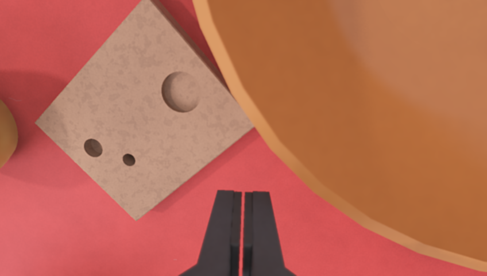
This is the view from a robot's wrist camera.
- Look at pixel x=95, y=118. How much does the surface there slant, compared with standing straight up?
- Approximately 90 deg
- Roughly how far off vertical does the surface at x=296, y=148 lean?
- Approximately 21 deg
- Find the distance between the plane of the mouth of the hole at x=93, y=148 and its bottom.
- Approximately 0.5 centimetres
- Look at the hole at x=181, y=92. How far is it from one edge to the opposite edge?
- Approximately 1.7 centimetres
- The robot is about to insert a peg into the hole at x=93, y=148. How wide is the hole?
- Approximately 0.9 centimetres
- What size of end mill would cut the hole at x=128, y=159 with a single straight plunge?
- Approximately 0.6 centimetres
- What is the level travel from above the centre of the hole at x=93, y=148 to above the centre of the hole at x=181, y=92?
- Approximately 5.0 centimetres
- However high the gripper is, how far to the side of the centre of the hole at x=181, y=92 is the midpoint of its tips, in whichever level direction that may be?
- Approximately 4.2 centimetres
